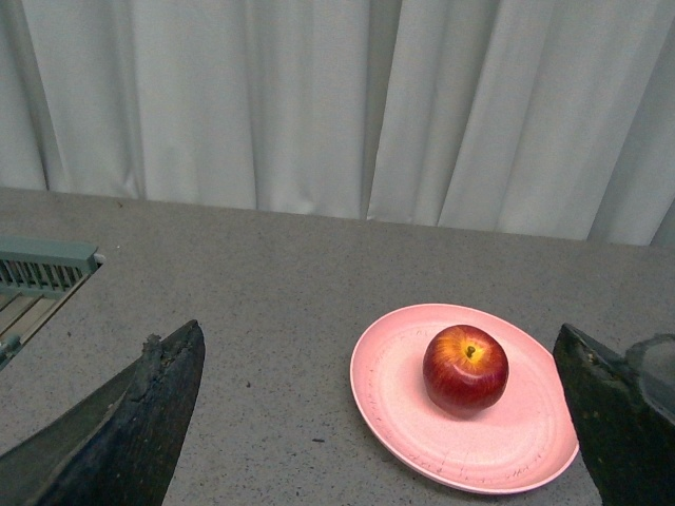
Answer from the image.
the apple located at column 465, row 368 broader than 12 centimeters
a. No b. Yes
a.
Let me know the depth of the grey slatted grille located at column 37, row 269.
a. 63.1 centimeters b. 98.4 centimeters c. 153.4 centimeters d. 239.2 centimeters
a.
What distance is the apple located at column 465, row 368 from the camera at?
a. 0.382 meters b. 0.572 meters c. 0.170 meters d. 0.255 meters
a.
